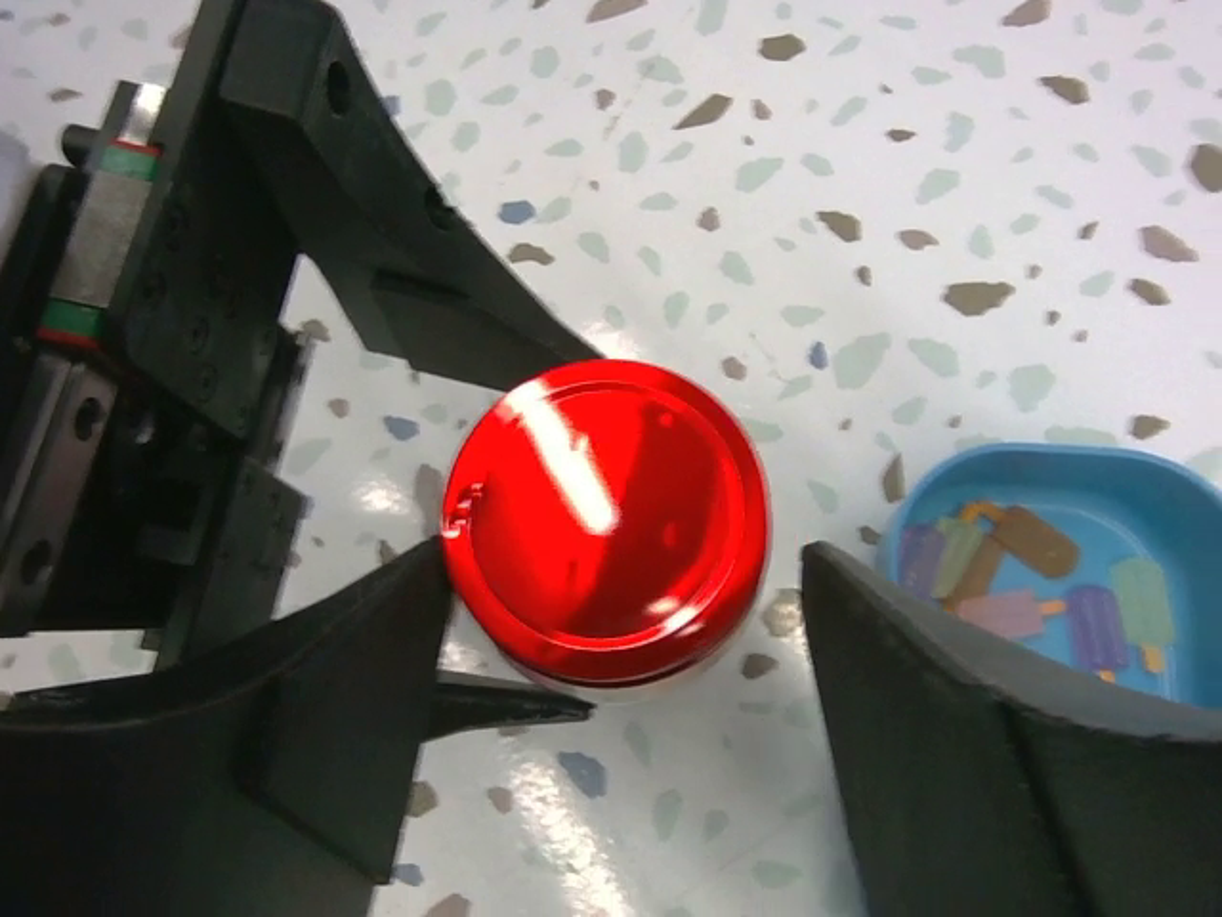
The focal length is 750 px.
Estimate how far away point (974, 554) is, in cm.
24.8
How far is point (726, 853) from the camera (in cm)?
24.3
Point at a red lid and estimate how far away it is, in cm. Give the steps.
Pixel: (604, 511)
Opposite edges: (442, 522), (766, 522)
Span in the image = 766 - 442 = 324 px
Real span ≈ 6.1 cm
Depth = focal length × real span / span in the image = 750 × 6.1 / 324 = 14.1 cm
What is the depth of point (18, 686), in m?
0.293
